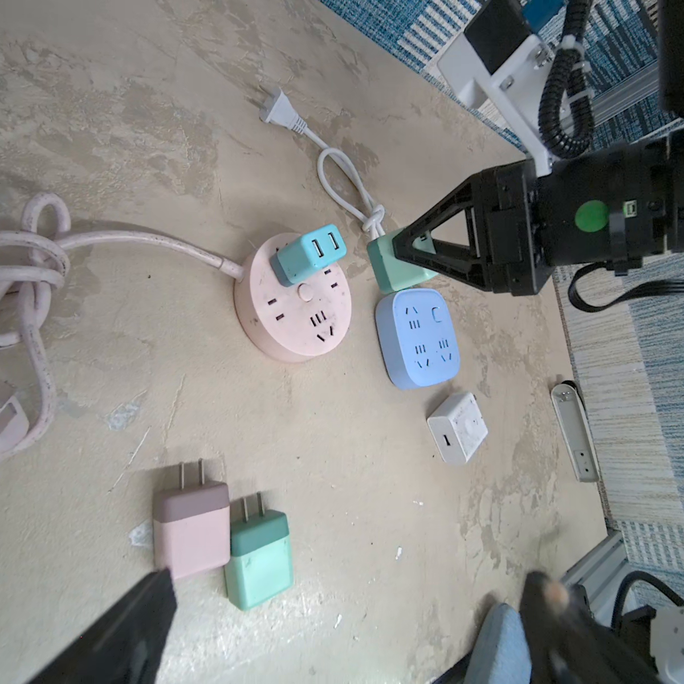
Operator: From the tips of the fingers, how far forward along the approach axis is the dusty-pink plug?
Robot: 0.094 m
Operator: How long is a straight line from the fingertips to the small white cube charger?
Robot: 0.336 m
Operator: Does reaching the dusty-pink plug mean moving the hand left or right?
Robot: Left
